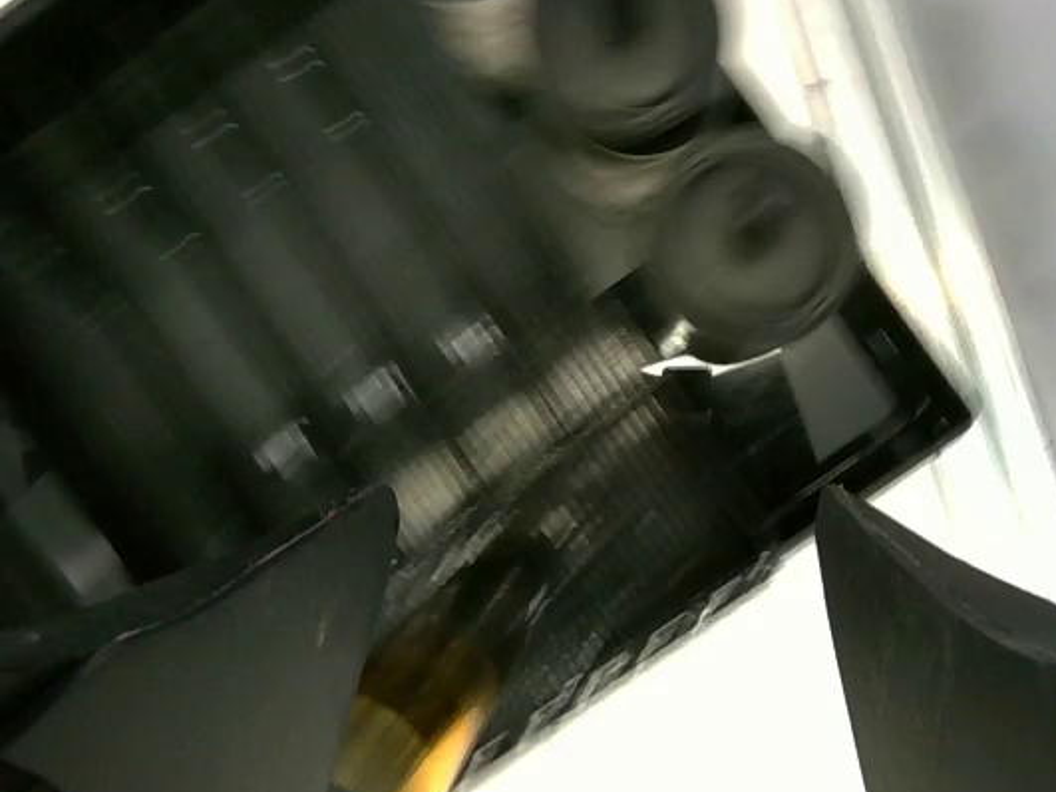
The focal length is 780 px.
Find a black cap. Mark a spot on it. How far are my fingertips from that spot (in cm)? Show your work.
Where the fingertips would meet: pixel (603, 506), depth ~ 14.9 cm
Black cap: pixel (625, 10), depth ~ 21.2 cm
Ahead = object depth - fingertip depth = 21.2 - 14.9 = 6.3 cm
Right of the fingertips ~ 0.3 cm
Down from the fingertips ~ -12.9 cm
Distance = sqrt(ahead**2 + right**2 + down**2) = sqrt(6.3**2 + 0.3**2 + (-12.9)**2) = 14.4 cm
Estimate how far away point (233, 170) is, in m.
0.320
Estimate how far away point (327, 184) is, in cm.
31.9
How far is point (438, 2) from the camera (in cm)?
24.7
